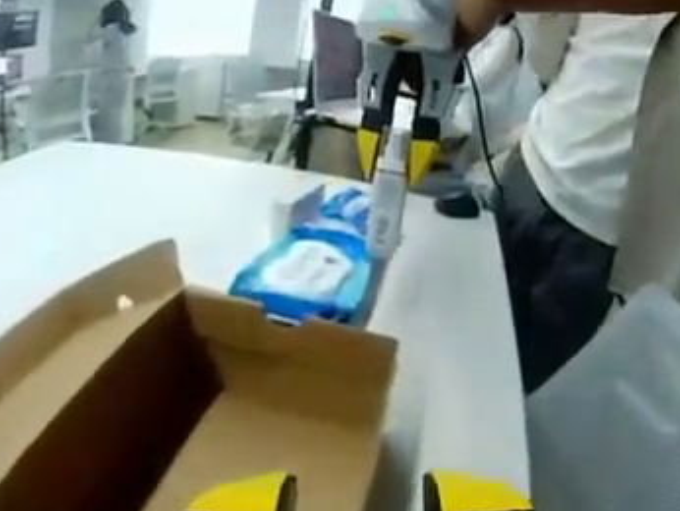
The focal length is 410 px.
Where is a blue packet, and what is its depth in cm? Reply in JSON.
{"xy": [313, 274], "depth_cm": 41.3}
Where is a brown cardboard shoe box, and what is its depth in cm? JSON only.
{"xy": [52, 470], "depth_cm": 15.2}
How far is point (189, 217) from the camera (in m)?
0.578
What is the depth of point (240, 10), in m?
4.020
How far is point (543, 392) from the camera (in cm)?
34.7
